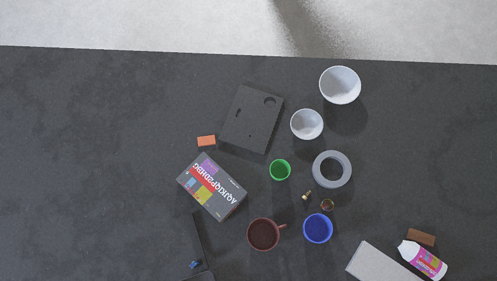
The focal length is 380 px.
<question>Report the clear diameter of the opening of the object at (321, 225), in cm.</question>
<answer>7.6</answer>
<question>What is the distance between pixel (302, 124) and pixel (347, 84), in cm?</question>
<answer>20.4</answer>
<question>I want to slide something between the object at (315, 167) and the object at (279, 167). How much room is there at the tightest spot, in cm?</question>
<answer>7.4</answer>
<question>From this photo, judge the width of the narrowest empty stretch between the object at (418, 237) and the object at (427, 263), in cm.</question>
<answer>0.8</answer>
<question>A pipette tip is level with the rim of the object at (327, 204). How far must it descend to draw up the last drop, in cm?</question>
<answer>2.8</answer>
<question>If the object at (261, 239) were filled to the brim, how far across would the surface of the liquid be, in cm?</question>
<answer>8.5</answer>
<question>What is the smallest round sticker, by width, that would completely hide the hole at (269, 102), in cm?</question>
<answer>3.9</answer>
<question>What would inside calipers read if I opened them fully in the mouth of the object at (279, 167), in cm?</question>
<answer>5.8</answer>
